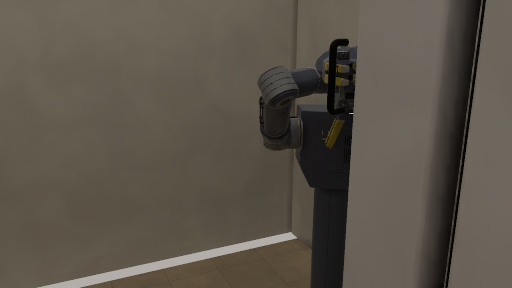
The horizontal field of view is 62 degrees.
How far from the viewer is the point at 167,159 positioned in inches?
119.94

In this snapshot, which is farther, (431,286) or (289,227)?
(289,227)

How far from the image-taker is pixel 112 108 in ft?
9.198

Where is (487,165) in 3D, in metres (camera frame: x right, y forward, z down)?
(0.388, 0.717, 0.036)

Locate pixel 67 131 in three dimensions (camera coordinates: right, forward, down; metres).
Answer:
(-1.198, 2.718, -0.079)

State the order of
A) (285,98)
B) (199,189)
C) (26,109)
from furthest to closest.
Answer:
(199,189) > (26,109) > (285,98)

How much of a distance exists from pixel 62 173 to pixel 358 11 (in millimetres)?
2122

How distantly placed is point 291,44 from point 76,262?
2198 mm

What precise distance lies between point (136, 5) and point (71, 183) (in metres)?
1.227

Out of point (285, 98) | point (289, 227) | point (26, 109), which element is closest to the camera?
point (285, 98)

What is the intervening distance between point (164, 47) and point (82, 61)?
1.720 ft

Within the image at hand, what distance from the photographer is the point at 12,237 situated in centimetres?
272.3

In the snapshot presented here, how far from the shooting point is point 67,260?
9.535ft

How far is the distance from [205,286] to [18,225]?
126.2cm

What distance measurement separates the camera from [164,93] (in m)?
2.928

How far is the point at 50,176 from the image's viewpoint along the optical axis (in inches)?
107.72

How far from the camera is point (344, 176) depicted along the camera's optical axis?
1.668 meters

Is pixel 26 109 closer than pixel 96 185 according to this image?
Yes

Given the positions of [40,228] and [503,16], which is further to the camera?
[40,228]

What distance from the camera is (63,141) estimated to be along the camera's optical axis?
2721 millimetres

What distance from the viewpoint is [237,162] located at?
3294 mm

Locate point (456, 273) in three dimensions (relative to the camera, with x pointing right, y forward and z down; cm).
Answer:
(37.4, 79.9, 24.2)

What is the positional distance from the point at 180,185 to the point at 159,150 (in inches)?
12.39
